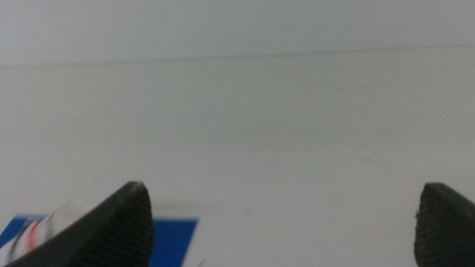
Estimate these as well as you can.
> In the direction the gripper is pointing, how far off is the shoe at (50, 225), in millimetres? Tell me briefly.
209mm from the fingertips.
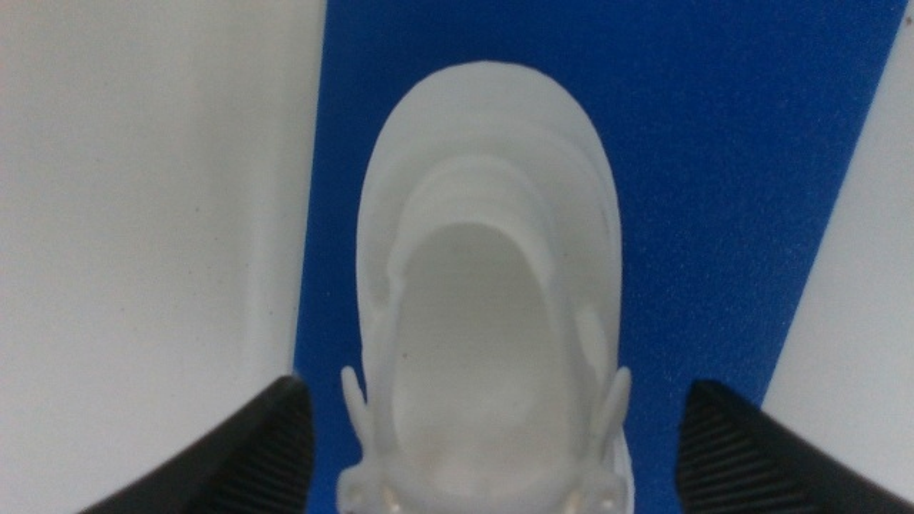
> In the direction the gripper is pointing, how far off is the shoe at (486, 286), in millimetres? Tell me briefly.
19mm from the fingertips.
